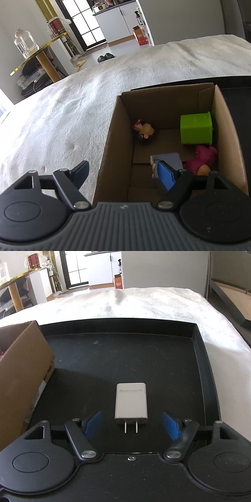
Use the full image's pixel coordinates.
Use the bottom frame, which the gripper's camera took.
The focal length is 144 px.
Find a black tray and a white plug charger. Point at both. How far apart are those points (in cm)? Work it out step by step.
Black tray: pixel (203, 367), depth ≈ 18.7 cm
White plug charger: pixel (130, 401), depth ≈ 14.3 cm
Gap across the image ≈ 11.0 cm
Depth gap = 18.7 - 14.3 = 4.4 cm
Distance = √(gap across the image² + depth gap²) = √(11.0² + 4.4²) = 11.8 cm
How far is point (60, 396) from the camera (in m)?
0.186
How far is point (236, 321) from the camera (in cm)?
35.8
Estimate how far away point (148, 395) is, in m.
0.181
